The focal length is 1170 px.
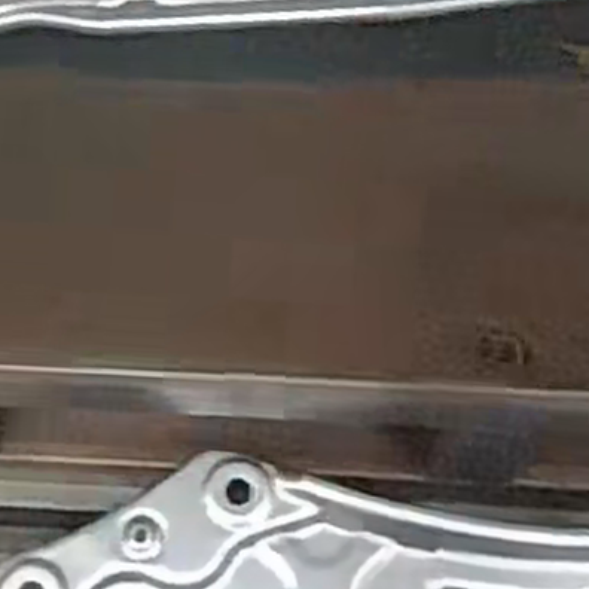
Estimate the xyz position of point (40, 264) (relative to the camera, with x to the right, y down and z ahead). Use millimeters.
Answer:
(-151, -18, 687)

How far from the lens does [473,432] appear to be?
59.3 centimetres

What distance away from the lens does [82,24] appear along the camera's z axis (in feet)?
1.713

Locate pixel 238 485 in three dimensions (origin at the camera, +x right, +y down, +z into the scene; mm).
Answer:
(-25, 84, 524)

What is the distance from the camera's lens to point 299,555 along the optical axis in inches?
20.70

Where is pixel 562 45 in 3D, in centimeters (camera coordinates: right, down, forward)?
(12.7, -11.9, 56.4)

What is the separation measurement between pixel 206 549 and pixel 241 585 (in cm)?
2.3

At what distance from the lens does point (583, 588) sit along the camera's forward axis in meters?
0.537

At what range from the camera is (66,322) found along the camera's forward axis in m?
0.702

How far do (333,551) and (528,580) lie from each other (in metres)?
0.087

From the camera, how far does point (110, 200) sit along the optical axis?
0.683m

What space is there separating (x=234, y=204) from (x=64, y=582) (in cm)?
26.7

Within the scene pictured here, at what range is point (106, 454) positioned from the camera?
649 mm

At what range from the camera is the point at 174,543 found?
0.514 metres

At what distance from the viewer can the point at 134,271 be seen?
0.702 metres

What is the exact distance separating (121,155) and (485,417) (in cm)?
25.4

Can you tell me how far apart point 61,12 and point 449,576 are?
304 millimetres

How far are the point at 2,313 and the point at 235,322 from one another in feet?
0.462
